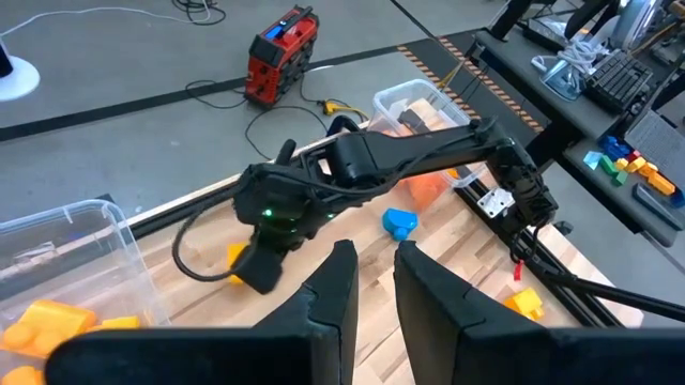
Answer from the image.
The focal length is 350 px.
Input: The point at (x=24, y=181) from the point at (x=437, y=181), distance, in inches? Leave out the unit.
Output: 61.9
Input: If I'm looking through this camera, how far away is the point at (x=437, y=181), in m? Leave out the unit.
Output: 0.679
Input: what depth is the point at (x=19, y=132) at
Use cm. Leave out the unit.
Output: 143.7
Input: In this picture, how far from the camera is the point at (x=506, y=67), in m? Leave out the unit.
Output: 1.037
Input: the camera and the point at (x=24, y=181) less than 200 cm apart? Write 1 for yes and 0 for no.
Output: 1
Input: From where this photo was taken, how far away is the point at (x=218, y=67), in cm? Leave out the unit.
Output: 202.0
